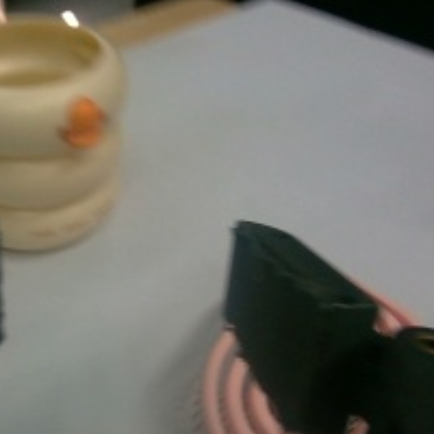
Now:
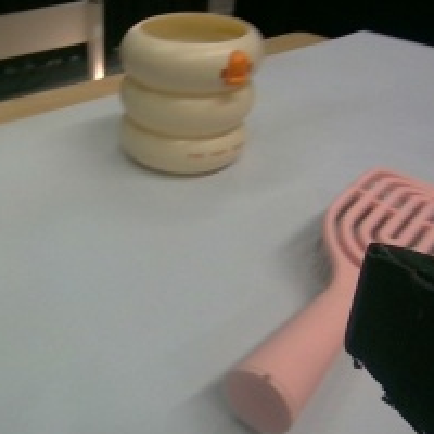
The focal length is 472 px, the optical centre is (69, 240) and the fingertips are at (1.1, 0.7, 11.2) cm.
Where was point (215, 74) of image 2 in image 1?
[53, 134]
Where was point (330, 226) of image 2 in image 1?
[211, 387]
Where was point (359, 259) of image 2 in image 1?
out of view
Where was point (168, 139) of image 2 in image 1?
[5, 211]
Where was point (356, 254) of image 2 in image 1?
out of view
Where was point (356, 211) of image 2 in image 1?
[243, 370]
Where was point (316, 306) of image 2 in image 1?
out of view
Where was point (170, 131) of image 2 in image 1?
[5, 202]
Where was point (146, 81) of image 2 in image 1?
out of view
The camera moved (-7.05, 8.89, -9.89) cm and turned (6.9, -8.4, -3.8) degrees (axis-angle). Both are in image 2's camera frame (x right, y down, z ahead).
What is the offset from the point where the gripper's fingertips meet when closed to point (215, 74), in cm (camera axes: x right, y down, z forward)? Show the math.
Match in image 1: (53, 134)
Lens distortion: small
With the camera's turn undone = (53, 134) rotated by (-6.9, 8.4, 3.8) degrees = (127, 193)
Parallax in y = 193 - 74 = 119 px
Pixels from centre = 193 - 240 = -47 px
Depth = (focal length * move down - pixels from centre * move ahead) / parallax = (472 * 8.89 - (-47) * (-9.89)) / 119 = (4196.08 - 464.83) / 119 = 3731.25 / 119 = 31.4 cm
Right of the camera = (x - centre x) * depth / focal length = (215 - 69) * 31.4 / 472 = 9.7 cm
Down from the camera = (y - centre y) * depth / focal length = (74 - 240) * 31.4 / 472 = -11.0 cm
From the fingertips = (right, down, depth) - fingertips = (9.7, -11.0, 31.4) - (1.1, 0.7, 11.2) = (8.6, -11.7, 20.2) cm
Between the fingers? no
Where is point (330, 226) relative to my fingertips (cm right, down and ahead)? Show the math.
Match in image 1: (211, 387)
Lens distortion: small
With the camera's turn undone = (211, 387) rotated by (-6.9, 8.4, 3.8) degrees = (287, 476)
Parallax in y = 476 - 226 = 250 px
Pixels from centre = 476 - 240 = 236 px
Depth = (focal length * move down - pixels from centre * move ahead) / parallax = (472 * 8.89 - 236 * (-9.89)) / 250 = (4196.08 - (-2334.04)) / 250 = 6530.12 / 250 = 26.1 cm
Right of the camera: about 14.6 cm
Down from the camera: about -0.8 cm
From the fingertips = (right, down, depth) - fingertips = (14.6, -0.8, 26.1) - (1.1, 0.7, 11.2) = (13.5, -1.5, 14.9) cm
Between the fingers? no
